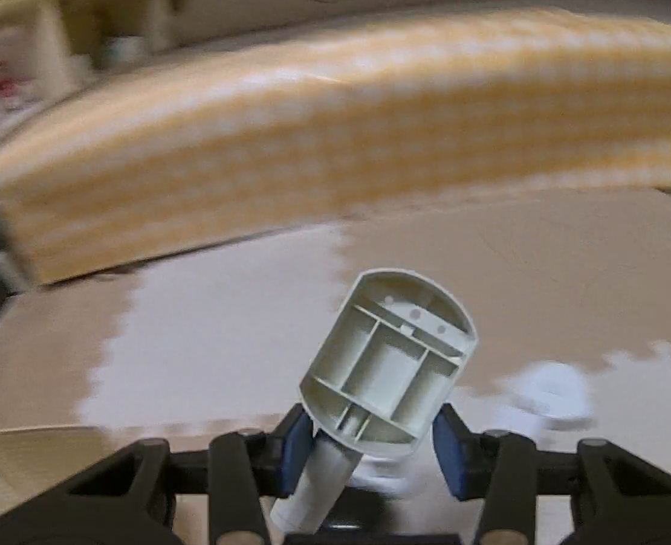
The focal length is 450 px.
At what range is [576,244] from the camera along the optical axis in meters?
0.435

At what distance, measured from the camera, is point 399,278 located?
132 mm

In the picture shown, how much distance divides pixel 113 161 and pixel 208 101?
0.149 m

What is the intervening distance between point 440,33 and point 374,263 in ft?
0.875

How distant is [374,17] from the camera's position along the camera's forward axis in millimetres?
1213

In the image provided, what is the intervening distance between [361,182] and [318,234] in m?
0.085

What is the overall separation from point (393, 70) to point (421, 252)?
0.199 metres

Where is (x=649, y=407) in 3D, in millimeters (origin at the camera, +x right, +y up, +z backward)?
(230, -97, -261)

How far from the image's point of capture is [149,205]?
0.551 metres

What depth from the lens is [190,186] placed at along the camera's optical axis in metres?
0.531

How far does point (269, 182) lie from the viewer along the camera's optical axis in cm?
52.8

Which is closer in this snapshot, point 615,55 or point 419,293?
point 419,293

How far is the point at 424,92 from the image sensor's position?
0.441m

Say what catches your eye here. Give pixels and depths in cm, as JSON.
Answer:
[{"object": "grey housing", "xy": [388, 361], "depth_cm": 13.3}]

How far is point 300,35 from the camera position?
3.944ft

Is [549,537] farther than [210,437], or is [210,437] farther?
[210,437]

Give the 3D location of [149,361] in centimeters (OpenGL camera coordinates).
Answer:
(-19.9, -9.1, -44.1)

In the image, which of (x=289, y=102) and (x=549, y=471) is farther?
(x=289, y=102)
